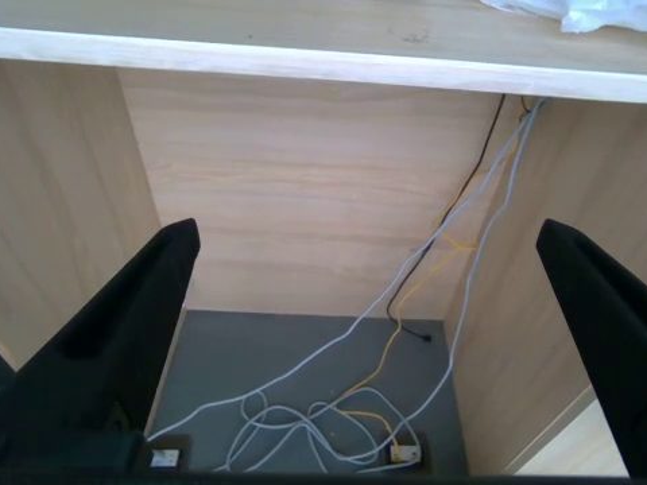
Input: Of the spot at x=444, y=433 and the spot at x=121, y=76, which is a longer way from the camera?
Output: The spot at x=444, y=433 is further away.
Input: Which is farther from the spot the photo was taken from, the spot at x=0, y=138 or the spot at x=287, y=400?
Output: Looks like the spot at x=287, y=400.
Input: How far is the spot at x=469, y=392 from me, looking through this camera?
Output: The spot at x=469, y=392 sits about 106.0cm away.
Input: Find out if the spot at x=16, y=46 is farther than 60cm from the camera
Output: No
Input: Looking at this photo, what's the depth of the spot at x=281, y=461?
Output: That's 104.6cm.
